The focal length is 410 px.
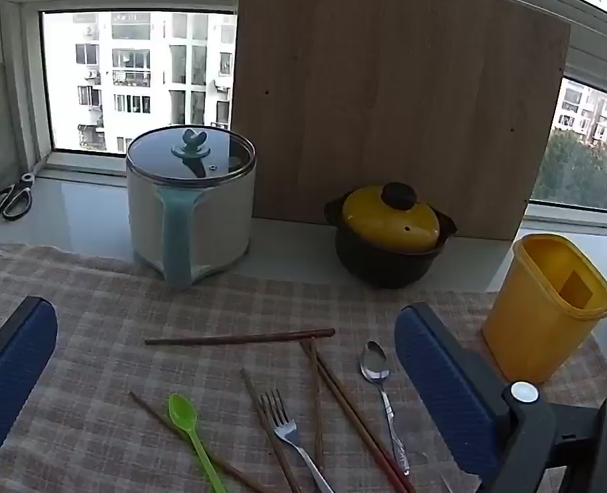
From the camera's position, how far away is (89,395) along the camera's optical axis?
1.165ft

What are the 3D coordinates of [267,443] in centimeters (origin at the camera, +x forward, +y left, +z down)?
(36.2, 2.7, 19.0)

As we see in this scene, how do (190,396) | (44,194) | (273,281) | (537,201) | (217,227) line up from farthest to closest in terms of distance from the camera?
(537,201), (44,194), (273,281), (217,227), (190,396)

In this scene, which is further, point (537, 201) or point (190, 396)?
point (537, 201)

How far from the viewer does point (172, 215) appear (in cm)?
41.8

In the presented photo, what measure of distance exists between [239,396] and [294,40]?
0.455 meters

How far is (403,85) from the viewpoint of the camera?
0.559m

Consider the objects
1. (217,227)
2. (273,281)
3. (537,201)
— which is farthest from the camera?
(537,201)

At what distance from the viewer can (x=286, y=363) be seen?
0.444 meters

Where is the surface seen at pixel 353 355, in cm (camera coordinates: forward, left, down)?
(46.7, -6.2, 12.7)

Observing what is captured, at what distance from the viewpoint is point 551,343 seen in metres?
0.396

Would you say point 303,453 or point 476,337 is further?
point 476,337

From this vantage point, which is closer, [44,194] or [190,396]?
[190,396]

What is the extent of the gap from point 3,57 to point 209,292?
1.775ft

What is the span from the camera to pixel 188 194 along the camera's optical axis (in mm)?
431

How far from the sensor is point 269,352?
17.78 inches

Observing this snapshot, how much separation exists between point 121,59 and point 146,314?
448mm

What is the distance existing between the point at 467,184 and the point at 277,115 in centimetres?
34.1

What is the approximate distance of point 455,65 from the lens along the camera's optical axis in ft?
1.789

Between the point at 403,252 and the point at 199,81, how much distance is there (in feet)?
1.429

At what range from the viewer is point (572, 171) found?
77.8cm

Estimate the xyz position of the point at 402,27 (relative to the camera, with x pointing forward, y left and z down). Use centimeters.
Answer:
(51.3, -15.4, -30.1)

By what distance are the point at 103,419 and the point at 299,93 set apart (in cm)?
48.4
